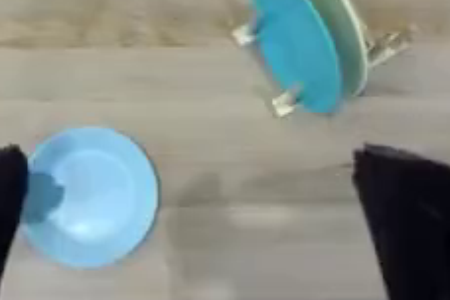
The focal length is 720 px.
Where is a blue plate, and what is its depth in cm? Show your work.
Pixel: (91, 200)
Endpoints: (89, 129), (89, 267)
Size in the image = 267 − 129 = 138 px
True size ≈ 11.2 cm
Depth = focal length × true size / size in the image = 720 × 11.2 / 138 = 58.4 cm
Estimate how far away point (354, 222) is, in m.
0.595
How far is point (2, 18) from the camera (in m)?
0.621
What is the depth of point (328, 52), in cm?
50.6
